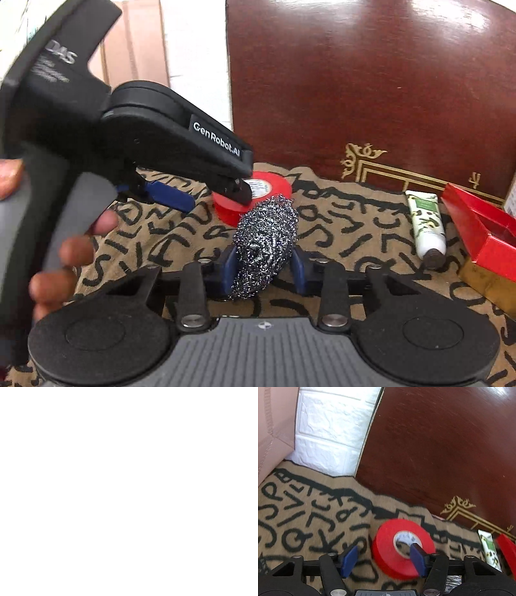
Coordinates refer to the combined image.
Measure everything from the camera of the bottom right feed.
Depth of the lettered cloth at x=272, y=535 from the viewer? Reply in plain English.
13.4 centimeters or so.
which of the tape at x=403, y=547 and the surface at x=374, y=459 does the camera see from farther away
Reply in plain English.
The surface at x=374, y=459 is the farther one.
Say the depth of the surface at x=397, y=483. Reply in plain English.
Looks like 24.8 centimeters.
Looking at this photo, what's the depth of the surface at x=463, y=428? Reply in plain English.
Looks like 17.7 centimeters.
